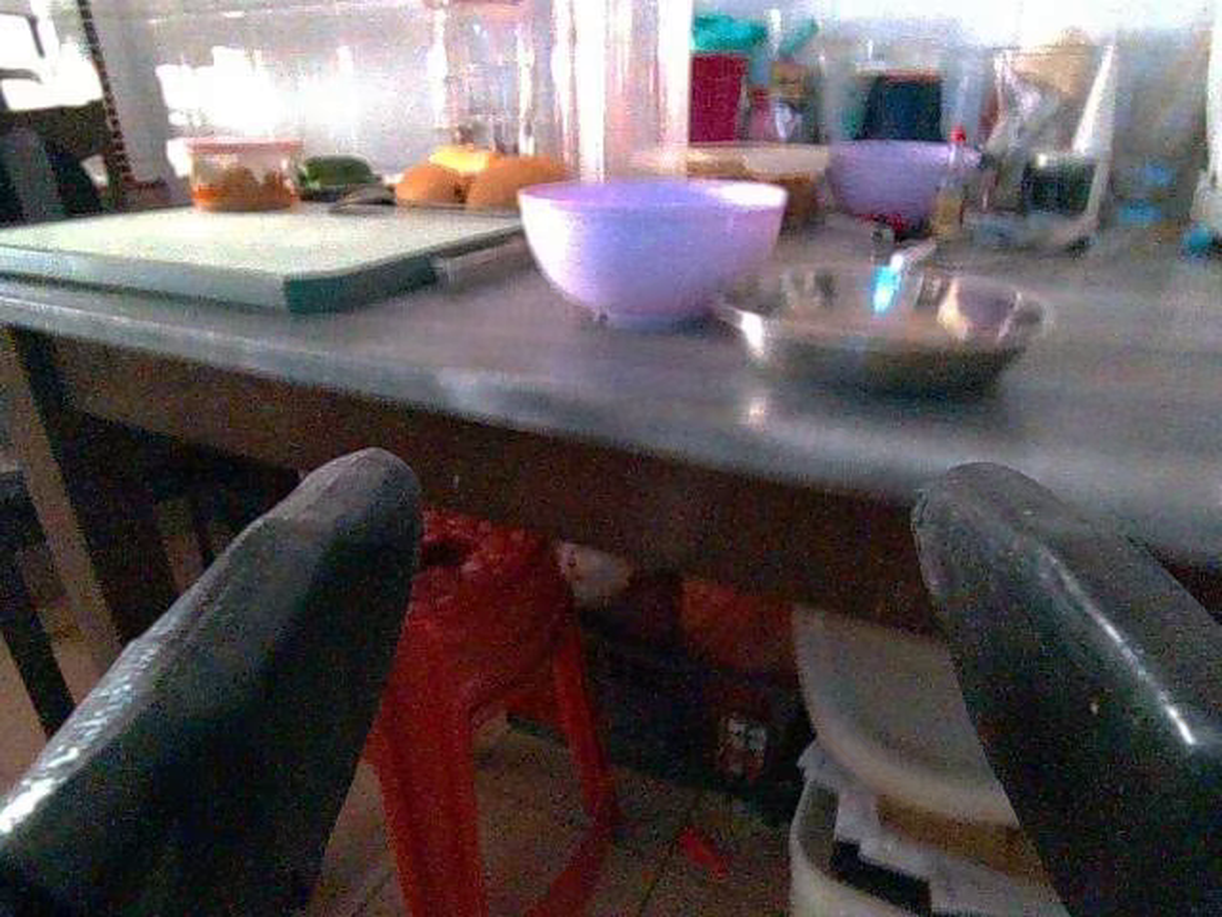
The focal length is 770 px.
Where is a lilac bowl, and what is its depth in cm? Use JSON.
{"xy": [642, 249], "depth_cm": 35.8}
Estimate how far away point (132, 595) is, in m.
0.65
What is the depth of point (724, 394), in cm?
31.8
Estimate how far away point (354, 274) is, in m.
0.45
